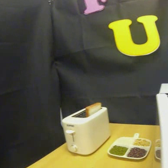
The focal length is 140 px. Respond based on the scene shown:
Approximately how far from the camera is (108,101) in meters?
0.86

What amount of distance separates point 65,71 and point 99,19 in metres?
0.49

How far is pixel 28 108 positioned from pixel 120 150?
0.58m

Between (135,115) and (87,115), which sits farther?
(135,115)

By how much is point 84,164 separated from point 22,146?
0.47m

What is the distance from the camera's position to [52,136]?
0.88 meters

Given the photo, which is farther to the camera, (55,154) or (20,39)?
(20,39)

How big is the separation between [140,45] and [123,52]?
0.11 metres

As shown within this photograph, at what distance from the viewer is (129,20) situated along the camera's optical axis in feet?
2.63

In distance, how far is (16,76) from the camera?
2.494 feet

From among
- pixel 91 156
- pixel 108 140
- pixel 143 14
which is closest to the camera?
pixel 91 156

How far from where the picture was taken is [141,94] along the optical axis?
77.3 cm

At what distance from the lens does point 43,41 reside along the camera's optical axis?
0.93 meters

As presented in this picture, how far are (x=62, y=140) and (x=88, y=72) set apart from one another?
57.4 cm

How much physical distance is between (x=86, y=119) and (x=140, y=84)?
0.46 m

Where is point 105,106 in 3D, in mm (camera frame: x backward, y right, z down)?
(-872, 131, 159)

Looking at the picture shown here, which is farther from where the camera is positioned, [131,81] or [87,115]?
[131,81]

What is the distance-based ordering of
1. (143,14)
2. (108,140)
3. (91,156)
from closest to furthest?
(91,156), (108,140), (143,14)

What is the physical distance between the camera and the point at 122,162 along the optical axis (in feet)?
1.28

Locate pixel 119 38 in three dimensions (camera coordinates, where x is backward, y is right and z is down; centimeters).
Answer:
(-83.9, 21.3, -33.5)

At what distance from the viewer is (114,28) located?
853 mm

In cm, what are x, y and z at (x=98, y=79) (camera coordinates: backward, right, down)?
(-89.6, 9.2, -3.3)

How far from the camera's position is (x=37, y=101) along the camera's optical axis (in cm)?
84.2
